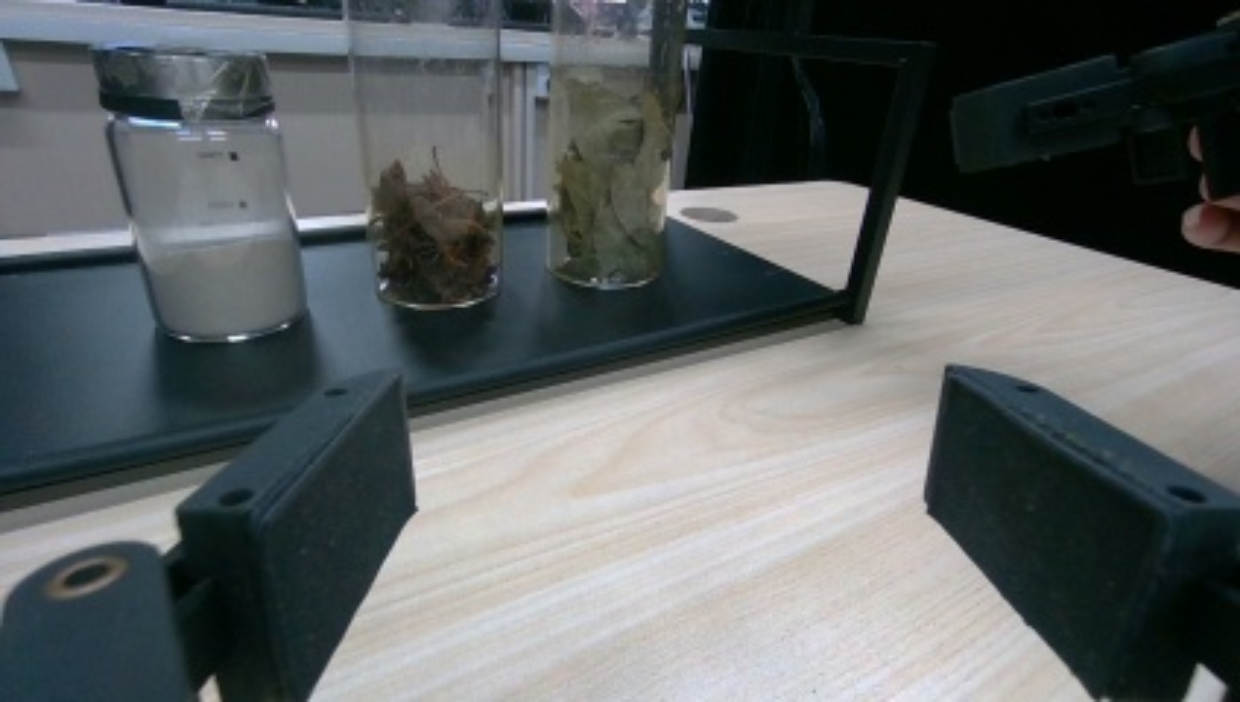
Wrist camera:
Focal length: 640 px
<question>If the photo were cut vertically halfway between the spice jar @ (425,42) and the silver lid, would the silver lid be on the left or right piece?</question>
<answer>left</answer>
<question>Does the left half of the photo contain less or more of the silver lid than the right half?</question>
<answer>more</answer>
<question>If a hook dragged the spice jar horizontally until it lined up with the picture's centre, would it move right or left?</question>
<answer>right</answer>
